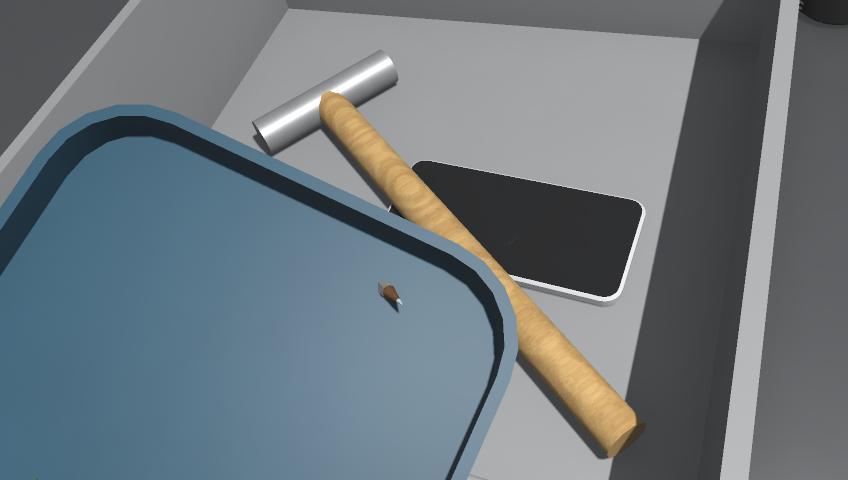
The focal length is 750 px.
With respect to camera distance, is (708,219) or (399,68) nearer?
(708,219)

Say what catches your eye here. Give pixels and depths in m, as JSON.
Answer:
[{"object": "hammer", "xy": [436, 217], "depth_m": 0.461}]

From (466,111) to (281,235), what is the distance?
0.23 meters

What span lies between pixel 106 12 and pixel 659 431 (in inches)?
24.30

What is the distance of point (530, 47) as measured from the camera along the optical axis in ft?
1.88

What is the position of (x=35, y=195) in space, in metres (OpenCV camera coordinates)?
(-0.178, -0.020, 0.345)

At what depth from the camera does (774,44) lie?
1.229 feet

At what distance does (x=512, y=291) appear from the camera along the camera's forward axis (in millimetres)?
421

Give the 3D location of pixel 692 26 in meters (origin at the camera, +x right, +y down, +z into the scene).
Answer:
(0.192, -0.153, 0.540)

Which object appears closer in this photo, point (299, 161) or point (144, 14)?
point (144, 14)

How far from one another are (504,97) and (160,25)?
0.800ft

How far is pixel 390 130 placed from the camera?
1.799ft

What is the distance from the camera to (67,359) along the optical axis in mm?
337

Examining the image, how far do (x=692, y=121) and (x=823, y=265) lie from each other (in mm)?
129

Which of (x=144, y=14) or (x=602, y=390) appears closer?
(x=602, y=390)

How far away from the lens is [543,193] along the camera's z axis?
47.9 cm

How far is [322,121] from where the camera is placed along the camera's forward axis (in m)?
0.55

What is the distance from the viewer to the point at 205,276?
35.1 centimetres
